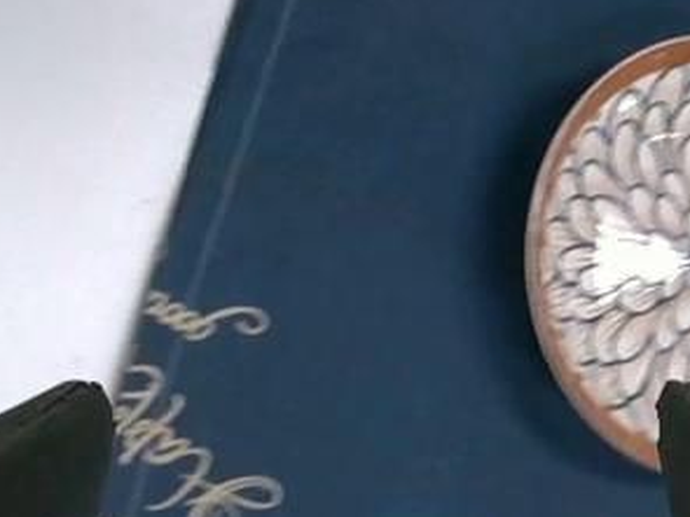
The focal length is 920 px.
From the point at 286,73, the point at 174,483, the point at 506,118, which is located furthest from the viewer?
the point at 506,118

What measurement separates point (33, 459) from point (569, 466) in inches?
13.16

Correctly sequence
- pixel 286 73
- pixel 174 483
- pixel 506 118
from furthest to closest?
1. pixel 506 118
2. pixel 286 73
3. pixel 174 483

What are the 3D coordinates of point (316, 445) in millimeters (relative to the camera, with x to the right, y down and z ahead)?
(-11, 79, 386)

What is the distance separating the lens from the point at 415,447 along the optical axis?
0.40m

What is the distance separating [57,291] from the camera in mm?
366

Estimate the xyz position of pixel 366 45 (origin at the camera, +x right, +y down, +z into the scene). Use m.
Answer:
(0.010, -0.093, 0.405)

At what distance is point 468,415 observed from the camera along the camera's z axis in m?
0.41

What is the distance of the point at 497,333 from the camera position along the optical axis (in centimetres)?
41.1

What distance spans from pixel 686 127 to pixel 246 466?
0.855ft

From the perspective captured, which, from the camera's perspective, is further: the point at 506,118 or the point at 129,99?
the point at 506,118

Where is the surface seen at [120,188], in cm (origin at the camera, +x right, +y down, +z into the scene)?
(-8.9, -2.8, 37.5)

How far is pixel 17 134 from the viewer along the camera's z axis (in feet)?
1.20

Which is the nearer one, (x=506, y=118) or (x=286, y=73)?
(x=286, y=73)

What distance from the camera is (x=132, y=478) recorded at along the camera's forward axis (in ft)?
1.20

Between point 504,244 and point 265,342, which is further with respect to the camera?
point 504,244

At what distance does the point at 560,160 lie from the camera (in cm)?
39.4

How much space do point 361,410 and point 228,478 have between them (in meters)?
0.06

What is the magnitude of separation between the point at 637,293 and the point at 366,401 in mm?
140

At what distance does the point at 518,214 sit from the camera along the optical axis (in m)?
0.42

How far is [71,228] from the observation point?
36.9cm
